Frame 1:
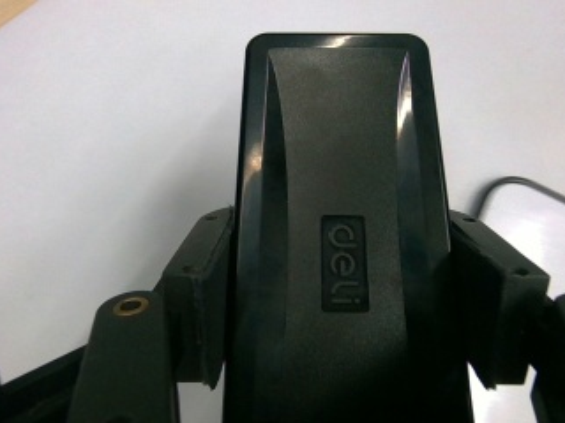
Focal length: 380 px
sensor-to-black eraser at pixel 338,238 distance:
7.7 cm.
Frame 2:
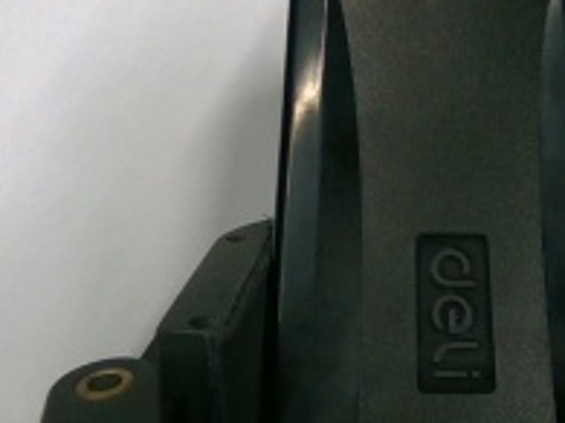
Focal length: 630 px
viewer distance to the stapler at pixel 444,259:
7.6 cm.
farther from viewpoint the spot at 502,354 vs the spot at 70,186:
The spot at 70,186.
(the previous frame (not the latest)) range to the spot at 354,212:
7.9 cm.
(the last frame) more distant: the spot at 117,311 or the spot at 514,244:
The spot at 117,311.
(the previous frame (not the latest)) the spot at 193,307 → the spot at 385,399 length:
3.8 cm.
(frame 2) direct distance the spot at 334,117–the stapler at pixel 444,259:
2.4 cm.
